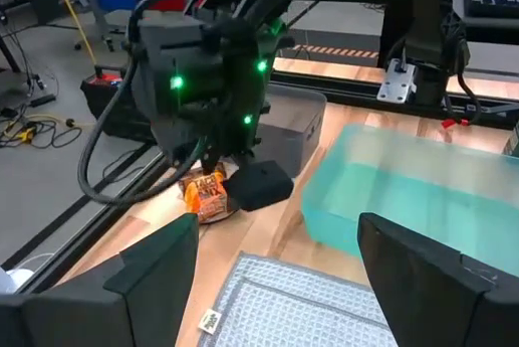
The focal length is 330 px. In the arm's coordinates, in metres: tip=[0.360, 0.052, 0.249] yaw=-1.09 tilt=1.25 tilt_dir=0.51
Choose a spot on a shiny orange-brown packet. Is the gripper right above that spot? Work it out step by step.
Shiny orange-brown packet: pixel (207, 195)
Where the gripper would land: below the image
Error right in the image: about -0.090 m
Error up in the image: about 0.270 m
Image right, in the arm's axes = (cos(yaw), sin(yaw)) = (cos(-1.09), sin(-1.09)) = (0.462, -0.887)
Image up, in the arm's axes = (-sin(yaw), cos(yaw)) = (0.887, 0.462)
Move = error right * image right + error up * image up = -0.090 * (0.462, -0.887) + 0.270 * (0.887, 0.462) = (0.198, 0.205) m
Target = tip + move = (0.360, 0.052) + (0.198, 0.205) = (0.558, 0.257) m
Length of the move = sqrt(0.198^2 + 0.205^2) = 0.285 m
Lined up (within 0.02 m)? 0.285 >= 0.02, so no
